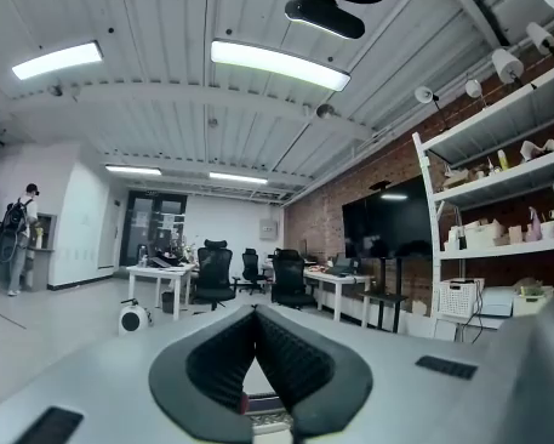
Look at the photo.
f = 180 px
The surface at (106,79) to the surface at (390,146), how far? Measure in metres. No need to be exact. Number only.

3.8

Which lies at a shorter distance from the camera: the surface at (390,146) or the surface at (397,249)?

surface at (397,249)

Along the optical axis, what's the offset from the surface at (359,271) to the surface at (115,239)? Measure in metres. No need to be exact. Number only.

1.4

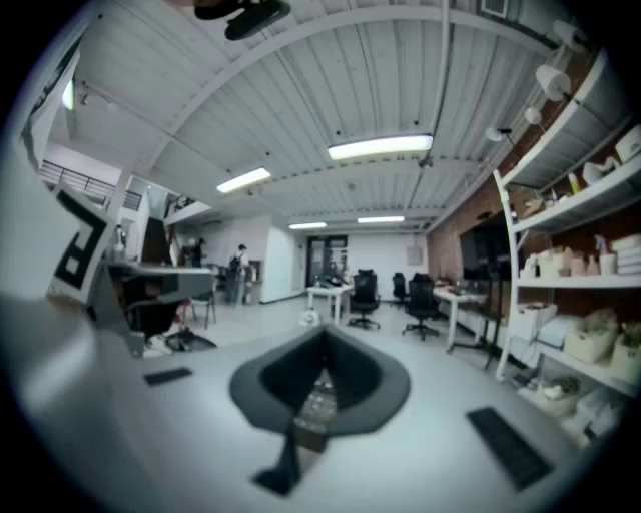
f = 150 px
The surface at (295,317) to the surface at (285,246), how far? Measure in metres. No need to be exact. Number only.

2.7

Which lies at a shorter distance from the camera: the surface at (443,185) or the surface at (252,298)?

surface at (443,185)

Along the optical axis, what's the offset from the surface at (337,288) to the surface at (285,246)? Measure in metres. No need to be exact. Number only.

2.4

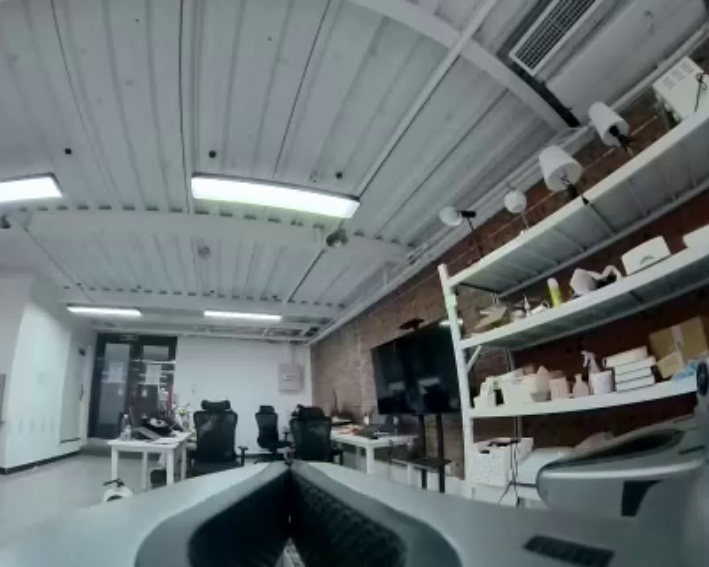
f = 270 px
The surface at (73,383) to the surface at (296,452), how far? Measure in metres. No need to be exact. Number only.

4.5

Which lies at a shorter distance from the camera: the surface at (66,302) or the surface at (46,250)?

surface at (46,250)

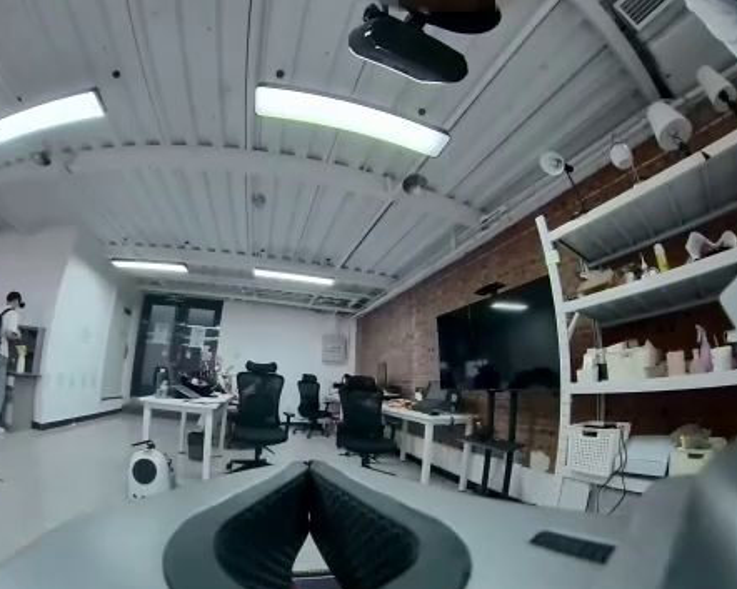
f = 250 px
The surface at (219,186) to the surface at (374,176), how far? Measure in metres. No need to be exact. Number only.

1.6

Which lies at a shorter distance from the camera: the surface at (74,404) or the surface at (285,407)?

surface at (74,404)

